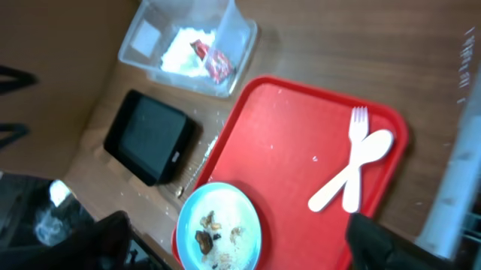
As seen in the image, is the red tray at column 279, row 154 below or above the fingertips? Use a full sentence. In the image, the red tray at column 279, row 154 is above the fingertips.
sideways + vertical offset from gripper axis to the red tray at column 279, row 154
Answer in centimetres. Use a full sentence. The sideways and vertical offset from the gripper's axis to the red tray at column 279, row 154 is 7 centimetres right and 14 centimetres down.
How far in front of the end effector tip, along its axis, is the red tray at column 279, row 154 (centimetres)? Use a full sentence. Ignoring sideways offset, the red tray at column 279, row 154 is ahead of the fingertips along the gripper's pointing direction by 31 centimetres.
